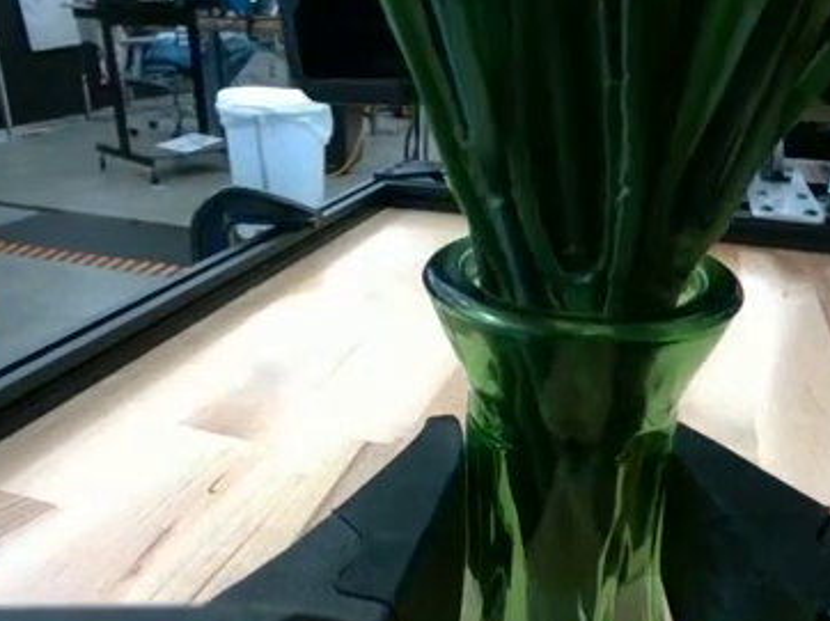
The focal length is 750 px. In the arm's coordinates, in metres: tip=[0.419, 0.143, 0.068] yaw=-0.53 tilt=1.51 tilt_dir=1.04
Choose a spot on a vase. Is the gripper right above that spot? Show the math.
Vase: at (583, 475)
Where the gripper would land: below the image
Gap right in the image ~ 0.000 m
Gap up in the image ~ -0.022 m (measured in the arm's xy plane; from this camera angle, the point appears above the landing spot)
Image right, in the arm's axes = (cos(yaw), sin(yaw)) = (cos(-0.53), sin(-0.53)) = (0.863, -0.506)
Image up, in the arm's axes = (-sin(yaw), cos(yaw)) = (0.506, 0.863)
Move = gap right * image right + gap up * image up = 0.000 * (0.863, -0.506) + (-0.022) * (0.506, 0.863) = (-0.011, -0.019) m
New position = tip + move = (0.419, 0.143) + (-0.011, -0.019) = (0.408, 0.124) m
Length of the move = sqrt((-0.011)**2 + (-0.019)**2) = 0.022 m
Lined up (within 0.02 m)? 0.022 >= 0.02, so no
